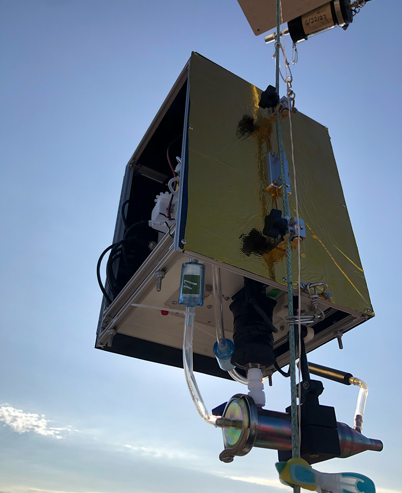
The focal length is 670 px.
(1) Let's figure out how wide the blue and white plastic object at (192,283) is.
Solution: 36 millimetres
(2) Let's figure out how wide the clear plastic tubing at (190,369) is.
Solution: 10 millimetres
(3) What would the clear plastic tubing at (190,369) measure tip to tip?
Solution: 171 millimetres
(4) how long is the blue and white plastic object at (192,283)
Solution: 71 millimetres
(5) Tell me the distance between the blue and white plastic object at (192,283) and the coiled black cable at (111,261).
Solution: 293 millimetres
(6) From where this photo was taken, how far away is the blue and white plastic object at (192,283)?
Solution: 988 millimetres
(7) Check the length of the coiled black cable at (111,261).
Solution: 143 millimetres
